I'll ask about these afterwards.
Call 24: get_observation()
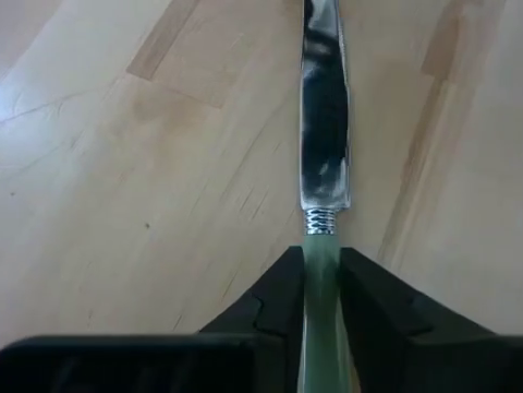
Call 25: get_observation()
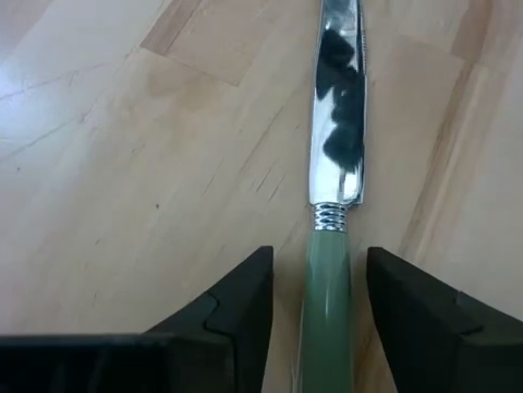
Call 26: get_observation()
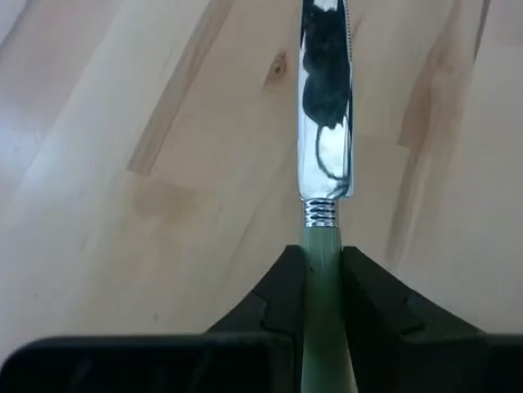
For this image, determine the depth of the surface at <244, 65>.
roughly 16.8 centimeters

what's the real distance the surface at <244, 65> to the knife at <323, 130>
roughly 7.8 centimeters

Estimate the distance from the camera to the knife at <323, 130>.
roughly 10.7 centimeters

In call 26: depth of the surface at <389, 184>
roughly 14.2 centimeters

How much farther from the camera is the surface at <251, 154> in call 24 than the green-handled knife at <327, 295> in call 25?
3.6 centimeters

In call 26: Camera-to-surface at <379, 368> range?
roughly 6.8 centimeters

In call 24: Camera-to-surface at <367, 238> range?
roughly 12.0 centimeters

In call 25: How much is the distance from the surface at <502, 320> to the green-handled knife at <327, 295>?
roughly 4.5 centimeters

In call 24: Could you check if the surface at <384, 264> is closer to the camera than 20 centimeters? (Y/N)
Y

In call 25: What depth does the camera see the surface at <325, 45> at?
roughly 12.4 centimeters

